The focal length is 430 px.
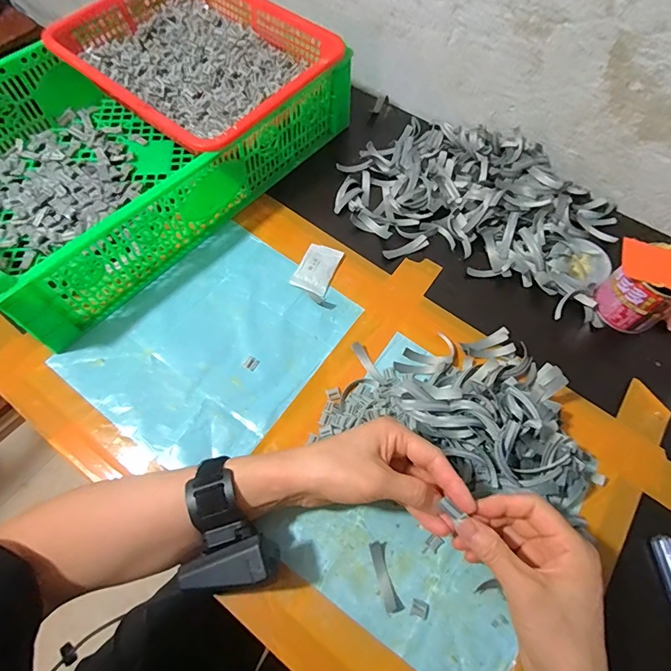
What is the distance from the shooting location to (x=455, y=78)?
0.54 m

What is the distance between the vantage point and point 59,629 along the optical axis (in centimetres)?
57.5

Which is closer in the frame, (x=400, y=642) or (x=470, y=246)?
(x=400, y=642)

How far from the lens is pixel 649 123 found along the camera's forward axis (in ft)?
1.48

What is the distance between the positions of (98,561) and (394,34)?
65.1 centimetres

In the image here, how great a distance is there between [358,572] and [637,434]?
0.958ft

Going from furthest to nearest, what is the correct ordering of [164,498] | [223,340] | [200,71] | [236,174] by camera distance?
[200,71] → [236,174] → [223,340] → [164,498]

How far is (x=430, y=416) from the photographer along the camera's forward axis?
378mm

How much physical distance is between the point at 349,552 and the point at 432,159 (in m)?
0.47

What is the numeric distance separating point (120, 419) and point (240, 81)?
0.43m

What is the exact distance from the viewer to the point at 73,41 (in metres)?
0.52

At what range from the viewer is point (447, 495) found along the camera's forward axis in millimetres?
319

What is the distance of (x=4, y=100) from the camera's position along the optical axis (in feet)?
1.64

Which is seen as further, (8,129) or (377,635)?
(8,129)

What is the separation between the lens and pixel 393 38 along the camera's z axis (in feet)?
1.82

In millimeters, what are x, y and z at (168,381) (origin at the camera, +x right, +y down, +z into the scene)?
(-164, 45, 419)

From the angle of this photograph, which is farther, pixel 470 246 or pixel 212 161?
pixel 470 246

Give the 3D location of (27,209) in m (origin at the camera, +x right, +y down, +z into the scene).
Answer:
(-0.347, -0.142, 0.480)

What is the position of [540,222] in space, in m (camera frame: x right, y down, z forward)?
(0.236, -0.130, 0.490)

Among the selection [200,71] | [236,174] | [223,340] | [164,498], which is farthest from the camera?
[200,71]

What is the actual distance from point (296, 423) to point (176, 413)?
0.12 m

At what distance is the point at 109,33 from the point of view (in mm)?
542

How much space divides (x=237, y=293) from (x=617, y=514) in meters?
0.42
